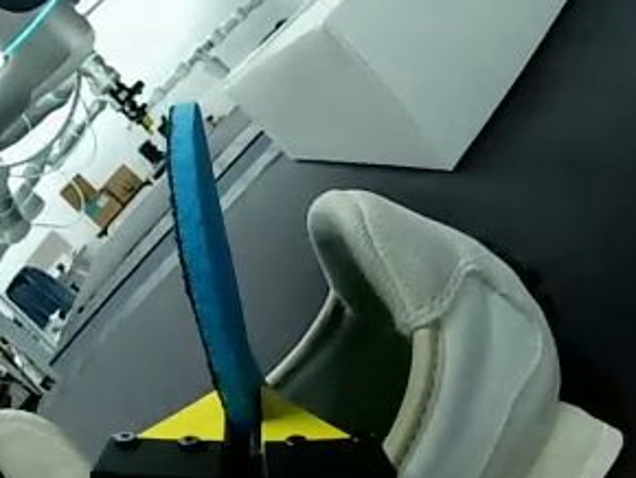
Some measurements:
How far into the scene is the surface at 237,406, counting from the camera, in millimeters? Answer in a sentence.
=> Measured from the camera, the surface at 237,406 is 98 mm away.
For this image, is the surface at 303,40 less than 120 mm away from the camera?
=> no
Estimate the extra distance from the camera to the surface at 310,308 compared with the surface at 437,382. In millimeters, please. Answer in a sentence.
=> The depth gap between the surface at 437,382 and the farther surface at 310,308 is 246 mm.
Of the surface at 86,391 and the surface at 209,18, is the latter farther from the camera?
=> yes
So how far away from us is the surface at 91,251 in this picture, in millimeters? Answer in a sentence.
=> In camera coordinates, the surface at 91,251 has a depth of 4098 mm.
